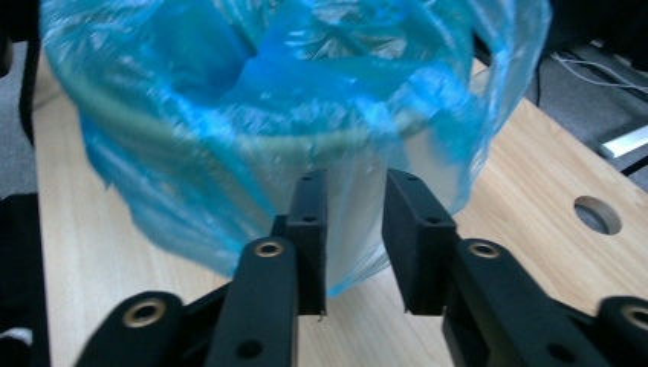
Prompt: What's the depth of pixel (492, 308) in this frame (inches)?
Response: 2.1 in

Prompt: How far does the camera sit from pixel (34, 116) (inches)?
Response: 15.0 in

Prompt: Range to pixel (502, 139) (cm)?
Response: 42.3 cm

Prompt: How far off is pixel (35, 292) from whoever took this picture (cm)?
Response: 28.4 cm

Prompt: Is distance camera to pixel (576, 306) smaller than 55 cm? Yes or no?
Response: yes

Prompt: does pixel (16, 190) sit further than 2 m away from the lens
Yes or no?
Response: no

